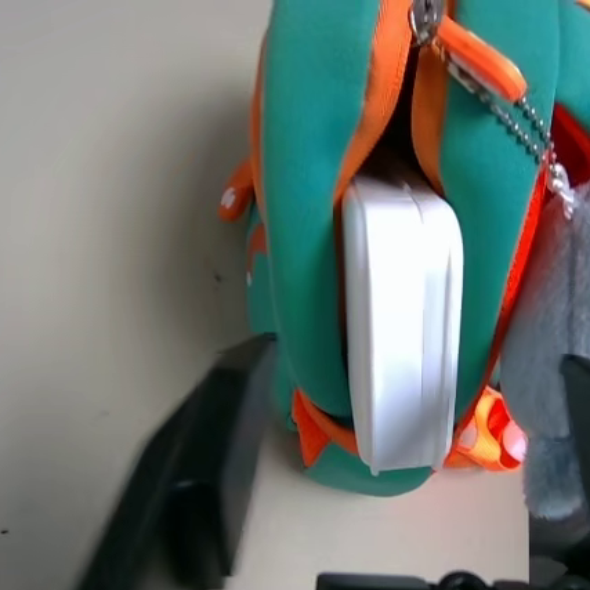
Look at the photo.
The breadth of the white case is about 1.2 inches.
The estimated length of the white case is 3.6 inches.
